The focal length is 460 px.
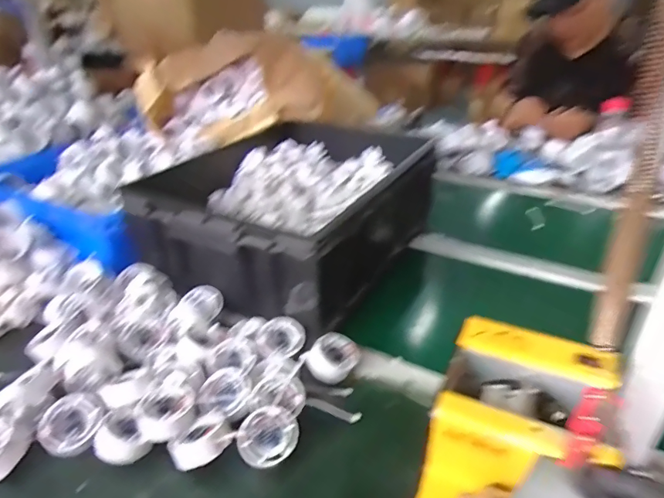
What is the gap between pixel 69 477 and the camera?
1.518 feet

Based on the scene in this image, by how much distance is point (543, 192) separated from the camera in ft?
3.545

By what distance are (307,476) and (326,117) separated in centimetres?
83.2

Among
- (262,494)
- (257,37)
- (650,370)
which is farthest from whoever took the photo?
(257,37)

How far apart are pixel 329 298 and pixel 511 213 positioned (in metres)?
0.687

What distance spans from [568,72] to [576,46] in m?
0.156

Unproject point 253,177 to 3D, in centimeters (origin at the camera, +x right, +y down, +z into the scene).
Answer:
(-14.6, -13.3, 86.1)

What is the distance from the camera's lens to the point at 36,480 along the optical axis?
1.506ft

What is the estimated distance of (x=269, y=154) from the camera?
897 mm

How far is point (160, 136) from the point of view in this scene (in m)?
1.004

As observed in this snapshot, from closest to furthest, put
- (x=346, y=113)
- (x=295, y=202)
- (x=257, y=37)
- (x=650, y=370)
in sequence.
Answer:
(x=650, y=370), (x=295, y=202), (x=257, y=37), (x=346, y=113)

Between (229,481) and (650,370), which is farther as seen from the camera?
(229,481)

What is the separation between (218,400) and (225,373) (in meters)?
0.030

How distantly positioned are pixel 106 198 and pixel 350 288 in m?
0.503

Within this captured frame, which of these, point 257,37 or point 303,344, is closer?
point 303,344

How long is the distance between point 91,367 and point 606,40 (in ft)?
5.598

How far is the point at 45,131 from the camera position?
1.020 metres

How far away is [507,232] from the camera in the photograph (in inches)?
45.94

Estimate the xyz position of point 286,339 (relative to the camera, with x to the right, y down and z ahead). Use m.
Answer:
(-0.058, 0.115, 0.593)

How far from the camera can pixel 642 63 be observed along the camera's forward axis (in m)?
1.367

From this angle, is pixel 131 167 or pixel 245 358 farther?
pixel 131 167

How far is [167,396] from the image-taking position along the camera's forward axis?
50.1cm

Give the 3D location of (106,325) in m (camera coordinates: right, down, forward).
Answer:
(-0.303, 0.102, 0.624)
